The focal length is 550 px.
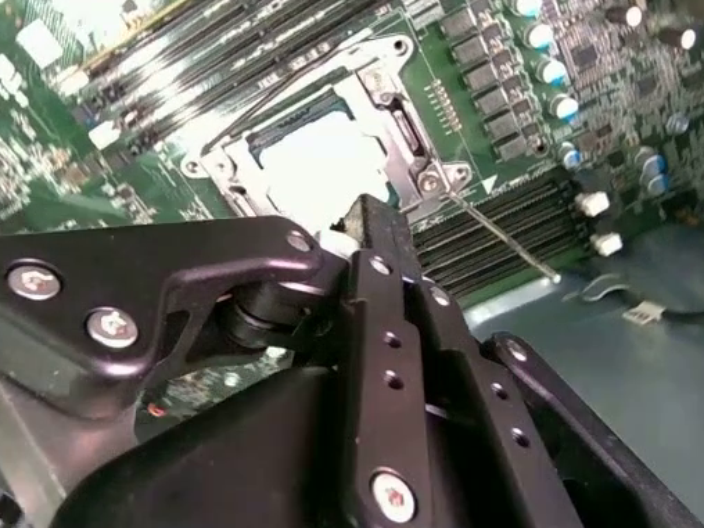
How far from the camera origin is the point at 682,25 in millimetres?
200

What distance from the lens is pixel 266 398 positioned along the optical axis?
0.081m

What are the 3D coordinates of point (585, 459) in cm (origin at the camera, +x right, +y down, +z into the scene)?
(4.4, 3.7, 10.4)

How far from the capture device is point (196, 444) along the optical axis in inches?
2.67

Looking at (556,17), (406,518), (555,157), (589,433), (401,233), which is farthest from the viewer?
(555,157)

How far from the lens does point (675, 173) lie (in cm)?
23.0

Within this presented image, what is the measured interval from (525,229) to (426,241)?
0.043m

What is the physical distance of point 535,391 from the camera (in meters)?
0.113

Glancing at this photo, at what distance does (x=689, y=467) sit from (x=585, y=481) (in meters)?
0.082

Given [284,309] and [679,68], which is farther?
[679,68]

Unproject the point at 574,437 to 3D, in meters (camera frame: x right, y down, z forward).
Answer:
(0.043, 0.033, 0.106)

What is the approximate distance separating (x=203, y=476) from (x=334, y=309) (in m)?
0.056

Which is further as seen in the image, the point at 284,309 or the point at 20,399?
the point at 284,309

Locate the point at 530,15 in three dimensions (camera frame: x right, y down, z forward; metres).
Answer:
(0.064, -0.089, 0.197)

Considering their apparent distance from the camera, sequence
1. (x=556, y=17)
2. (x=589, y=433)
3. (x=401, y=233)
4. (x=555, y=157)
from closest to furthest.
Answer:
(x=589, y=433)
(x=401, y=233)
(x=556, y=17)
(x=555, y=157)

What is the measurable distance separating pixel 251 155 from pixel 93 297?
0.490ft

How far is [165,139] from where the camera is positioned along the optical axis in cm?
21.8

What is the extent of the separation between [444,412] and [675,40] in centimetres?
17.3

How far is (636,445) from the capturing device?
6.84 inches

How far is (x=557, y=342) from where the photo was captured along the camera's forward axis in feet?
0.733

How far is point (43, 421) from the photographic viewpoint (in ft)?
0.225

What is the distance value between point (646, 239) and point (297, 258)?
0.190 meters

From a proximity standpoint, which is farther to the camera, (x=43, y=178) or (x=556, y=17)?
(x=43, y=178)
